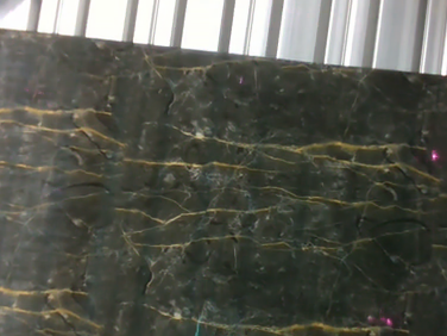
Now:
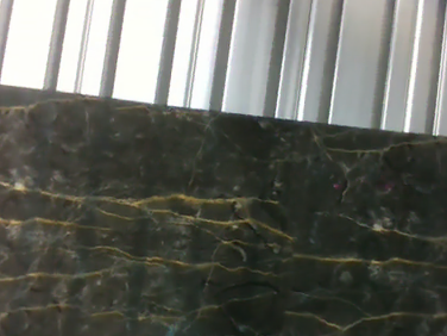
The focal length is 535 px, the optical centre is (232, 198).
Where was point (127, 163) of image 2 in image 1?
[291, 115]
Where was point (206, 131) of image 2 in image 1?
[359, 86]
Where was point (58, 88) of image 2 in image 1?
[231, 50]
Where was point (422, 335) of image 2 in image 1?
out of view
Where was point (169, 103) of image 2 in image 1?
[326, 60]
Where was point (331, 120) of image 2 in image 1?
out of view
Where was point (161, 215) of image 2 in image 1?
[320, 159]
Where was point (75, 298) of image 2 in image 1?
[248, 230]
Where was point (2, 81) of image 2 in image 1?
[183, 45]
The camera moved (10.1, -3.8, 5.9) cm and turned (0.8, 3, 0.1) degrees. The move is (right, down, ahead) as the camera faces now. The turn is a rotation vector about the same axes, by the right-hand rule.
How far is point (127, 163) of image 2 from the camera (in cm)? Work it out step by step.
Same point in image 1: (291, 115)
Lens distortion: small
Corrected for the turn = (291, 115) rotated by (-0.8, -3, -0.1) degrees = (263, 123)
Shift in x = 263 − 127 = 136 px
Pixels from centre = 263 − 232 = 31 px
Depth = (focal length × move right − pixels from centre × move ahead) / shift = (535 × 10.1 − 31 × 5.9) / 136 = (5403.5 − 182.9) / 136 = 5220.6 / 136 = 38.4 cm
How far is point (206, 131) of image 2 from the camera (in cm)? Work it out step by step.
Same point in image 1: (359, 86)
Lens distortion: small
Corrected for the turn = (359, 86) rotated by (-0.8, -3, -0.1) degrees = (329, 95)
Shift in x = 329 − 206 = 123 px
Pixels from centre = 329 − 232 = 97 px
Depth = (focal length × move right − pixels from centre × move ahead) / shift = (535 × 10.1 − 97 × 5.9) / 123 = (5403.5 − 572.3) / 123 = 4831.2 / 123 = 39.3 cm
